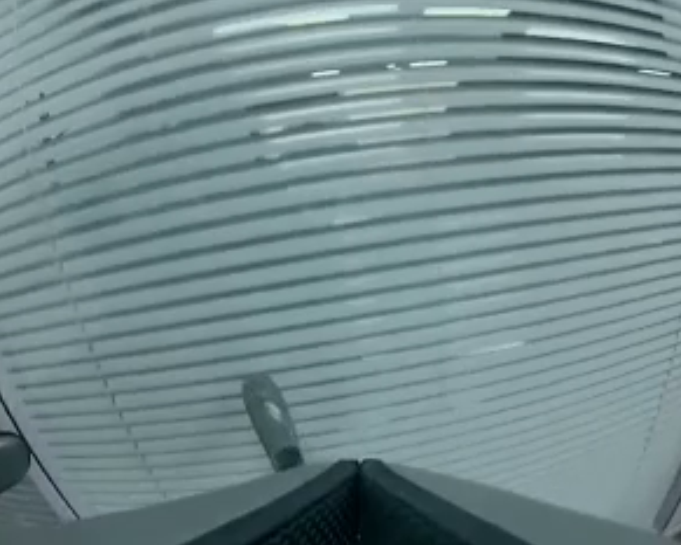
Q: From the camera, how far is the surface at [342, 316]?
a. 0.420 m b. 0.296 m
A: b.
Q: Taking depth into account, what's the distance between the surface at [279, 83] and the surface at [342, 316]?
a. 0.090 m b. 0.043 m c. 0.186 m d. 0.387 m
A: c.
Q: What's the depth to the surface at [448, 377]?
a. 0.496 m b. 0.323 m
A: b.
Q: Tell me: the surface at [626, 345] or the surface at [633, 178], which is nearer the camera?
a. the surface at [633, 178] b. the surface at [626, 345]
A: a.
